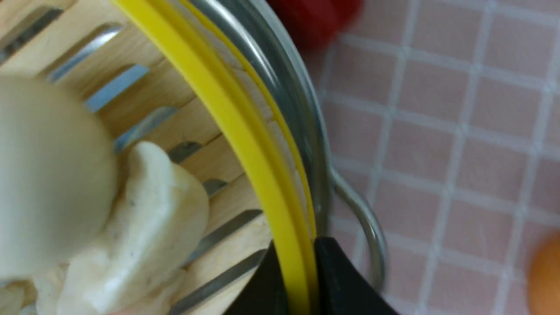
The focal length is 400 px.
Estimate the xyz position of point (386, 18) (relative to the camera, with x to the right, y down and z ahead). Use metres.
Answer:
(0.065, -0.096, 0.262)

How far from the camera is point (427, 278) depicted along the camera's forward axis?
26.0 cm

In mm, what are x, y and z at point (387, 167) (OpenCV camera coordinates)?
(66, 2, 263)

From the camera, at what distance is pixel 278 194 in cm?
7.4

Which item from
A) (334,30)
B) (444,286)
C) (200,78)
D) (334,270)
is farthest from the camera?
(444,286)

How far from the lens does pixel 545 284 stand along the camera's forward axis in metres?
0.236

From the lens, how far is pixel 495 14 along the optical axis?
0.255 meters

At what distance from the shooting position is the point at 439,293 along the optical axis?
0.851 ft

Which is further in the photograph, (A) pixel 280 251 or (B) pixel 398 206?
(B) pixel 398 206

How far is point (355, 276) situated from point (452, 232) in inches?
7.55

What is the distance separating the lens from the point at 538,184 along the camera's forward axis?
0.253 metres

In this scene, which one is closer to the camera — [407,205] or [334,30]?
[334,30]

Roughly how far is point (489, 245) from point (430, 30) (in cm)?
14.4

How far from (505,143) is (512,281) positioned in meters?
0.089

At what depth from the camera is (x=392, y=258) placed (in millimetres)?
262

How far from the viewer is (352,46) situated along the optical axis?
0.265 m

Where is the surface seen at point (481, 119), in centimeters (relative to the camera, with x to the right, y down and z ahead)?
(12.4, -2.9, 25.7)

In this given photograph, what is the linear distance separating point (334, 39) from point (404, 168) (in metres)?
0.098

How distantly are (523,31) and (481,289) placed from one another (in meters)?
0.167

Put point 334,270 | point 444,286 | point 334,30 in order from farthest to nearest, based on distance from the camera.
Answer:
1. point 444,286
2. point 334,30
3. point 334,270

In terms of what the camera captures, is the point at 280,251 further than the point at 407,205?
No

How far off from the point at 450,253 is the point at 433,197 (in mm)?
38

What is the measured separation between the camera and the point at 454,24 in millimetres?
258
